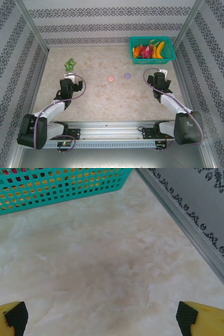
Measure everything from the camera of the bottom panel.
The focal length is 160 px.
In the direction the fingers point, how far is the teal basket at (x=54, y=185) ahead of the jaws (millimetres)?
approx. 199 mm
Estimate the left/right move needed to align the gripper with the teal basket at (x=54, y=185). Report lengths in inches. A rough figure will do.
3 in left
